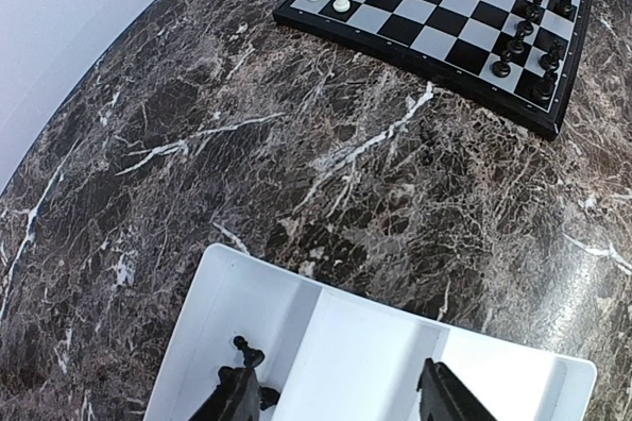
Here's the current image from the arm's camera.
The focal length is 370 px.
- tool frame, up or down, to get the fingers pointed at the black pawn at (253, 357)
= down
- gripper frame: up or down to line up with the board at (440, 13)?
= up
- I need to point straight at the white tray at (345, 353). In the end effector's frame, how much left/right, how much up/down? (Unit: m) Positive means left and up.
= -0.007, -0.102
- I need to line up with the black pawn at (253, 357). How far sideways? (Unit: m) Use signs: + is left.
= 0.055
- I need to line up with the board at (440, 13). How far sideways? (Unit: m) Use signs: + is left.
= -0.097
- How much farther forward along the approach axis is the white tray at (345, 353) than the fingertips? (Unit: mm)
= 98
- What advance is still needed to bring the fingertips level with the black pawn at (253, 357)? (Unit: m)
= 0.095
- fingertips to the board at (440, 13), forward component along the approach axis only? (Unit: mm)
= 278
